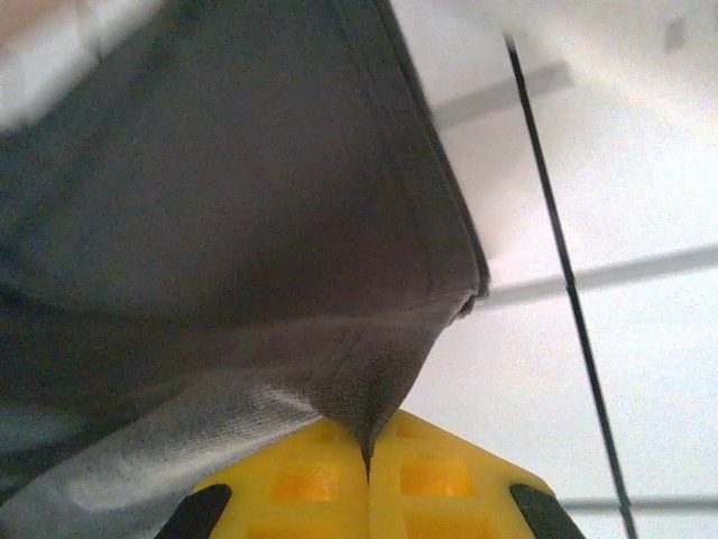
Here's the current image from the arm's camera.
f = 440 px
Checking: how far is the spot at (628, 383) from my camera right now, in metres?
About 0.196 metres.
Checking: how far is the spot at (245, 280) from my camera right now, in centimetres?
About 27.8 centimetres.
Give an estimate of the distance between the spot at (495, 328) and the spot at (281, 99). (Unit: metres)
About 0.184 metres.
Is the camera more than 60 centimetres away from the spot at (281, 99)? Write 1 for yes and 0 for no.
0
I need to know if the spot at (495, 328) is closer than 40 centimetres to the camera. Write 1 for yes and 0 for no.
1
